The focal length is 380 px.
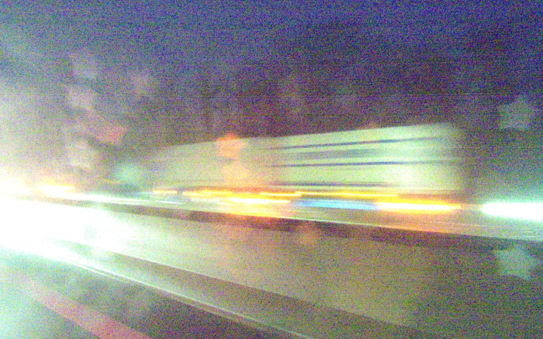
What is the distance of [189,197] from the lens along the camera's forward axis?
24.2 meters

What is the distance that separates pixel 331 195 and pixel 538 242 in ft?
44.6

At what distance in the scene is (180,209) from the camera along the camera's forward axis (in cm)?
788

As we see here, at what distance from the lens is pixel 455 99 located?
5339 centimetres

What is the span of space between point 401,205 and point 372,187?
144 cm

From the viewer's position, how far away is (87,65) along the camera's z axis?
65.9 inches

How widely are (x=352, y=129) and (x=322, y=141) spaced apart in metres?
1.65

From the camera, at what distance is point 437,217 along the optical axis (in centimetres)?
1499

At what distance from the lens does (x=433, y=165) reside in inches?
589

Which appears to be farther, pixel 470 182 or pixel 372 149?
pixel 372 149

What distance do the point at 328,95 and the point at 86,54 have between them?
63850 mm

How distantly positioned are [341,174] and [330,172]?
0.60m

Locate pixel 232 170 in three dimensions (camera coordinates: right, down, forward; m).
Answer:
(-2.25, 0.07, 21.83)

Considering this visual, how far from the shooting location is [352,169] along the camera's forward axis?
17088mm

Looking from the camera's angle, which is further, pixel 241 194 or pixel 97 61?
pixel 241 194

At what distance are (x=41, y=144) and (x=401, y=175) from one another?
49.5 feet

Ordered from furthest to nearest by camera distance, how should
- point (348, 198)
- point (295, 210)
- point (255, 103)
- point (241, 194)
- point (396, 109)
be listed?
point (255, 103) → point (241, 194) → point (348, 198) → point (396, 109) → point (295, 210)

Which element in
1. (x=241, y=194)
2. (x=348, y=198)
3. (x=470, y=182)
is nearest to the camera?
(x=470, y=182)

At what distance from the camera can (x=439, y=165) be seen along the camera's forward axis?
14810 millimetres

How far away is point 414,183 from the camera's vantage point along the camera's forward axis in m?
15.4

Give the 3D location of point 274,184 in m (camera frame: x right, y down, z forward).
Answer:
(0.14, 0.77, 20.17)

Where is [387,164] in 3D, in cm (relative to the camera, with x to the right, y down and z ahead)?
(482, -19, 1610)

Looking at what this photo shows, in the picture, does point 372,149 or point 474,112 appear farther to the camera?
point 372,149
